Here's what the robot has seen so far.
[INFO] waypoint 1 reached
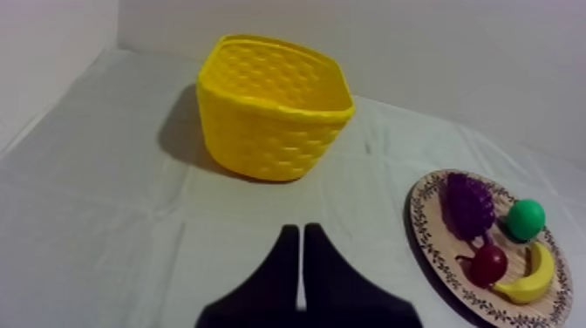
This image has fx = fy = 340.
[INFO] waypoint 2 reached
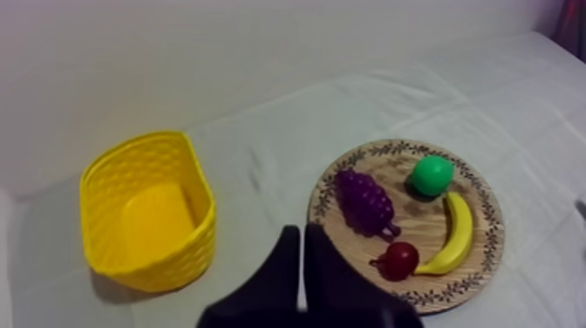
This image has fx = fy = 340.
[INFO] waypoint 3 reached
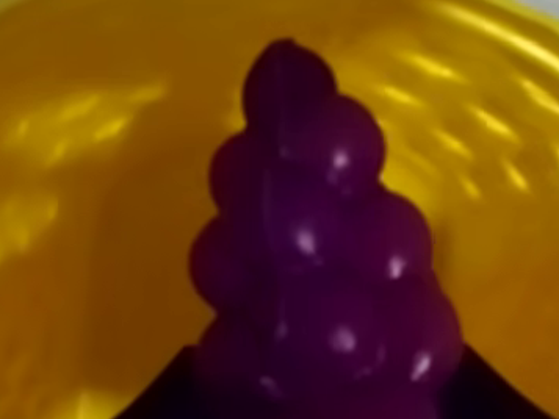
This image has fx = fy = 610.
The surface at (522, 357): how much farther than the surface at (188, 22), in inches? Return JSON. {"value_in": 1.0}
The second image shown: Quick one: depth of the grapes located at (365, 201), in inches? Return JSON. {"value_in": 18.6}
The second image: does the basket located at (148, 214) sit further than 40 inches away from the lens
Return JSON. {"value": false}
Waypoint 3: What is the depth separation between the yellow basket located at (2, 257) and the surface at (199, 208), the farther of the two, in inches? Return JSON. {"value_in": 2.1}
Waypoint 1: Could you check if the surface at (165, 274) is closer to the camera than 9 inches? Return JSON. {"value": false}
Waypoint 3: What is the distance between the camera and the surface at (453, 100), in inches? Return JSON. {"value_in": 6.4}
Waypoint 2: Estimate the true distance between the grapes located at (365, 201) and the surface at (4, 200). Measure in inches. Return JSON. {"value_in": 29.2}
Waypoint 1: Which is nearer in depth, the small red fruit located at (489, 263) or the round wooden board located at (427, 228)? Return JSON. {"value": "small red fruit"}
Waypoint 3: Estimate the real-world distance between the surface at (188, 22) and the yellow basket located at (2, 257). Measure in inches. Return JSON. {"value_in": 3.3}
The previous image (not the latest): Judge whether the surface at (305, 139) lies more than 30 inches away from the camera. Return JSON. {"value": false}
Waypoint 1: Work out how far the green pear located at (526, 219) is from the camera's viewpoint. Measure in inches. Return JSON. {"value_in": 16.9}
